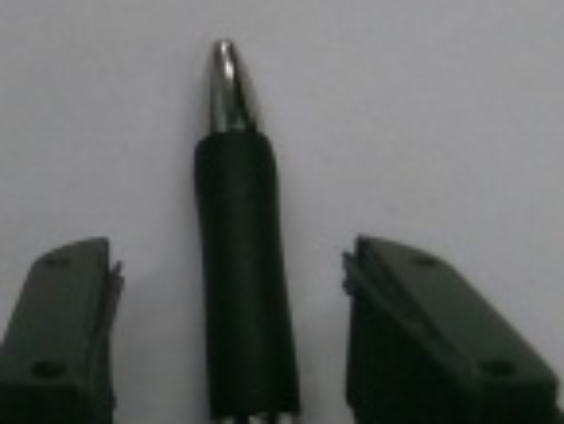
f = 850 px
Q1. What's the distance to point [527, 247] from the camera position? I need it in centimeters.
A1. Maybe 13.1 cm.

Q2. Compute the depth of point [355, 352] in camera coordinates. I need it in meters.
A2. I'd say 0.105 m.

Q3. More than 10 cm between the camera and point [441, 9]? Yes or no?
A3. yes

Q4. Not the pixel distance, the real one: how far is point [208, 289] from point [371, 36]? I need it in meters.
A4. They're about 0.052 m apart.

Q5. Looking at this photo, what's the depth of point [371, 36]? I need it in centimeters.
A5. Approximately 13.9 cm.

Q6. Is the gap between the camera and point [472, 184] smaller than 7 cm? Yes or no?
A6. no

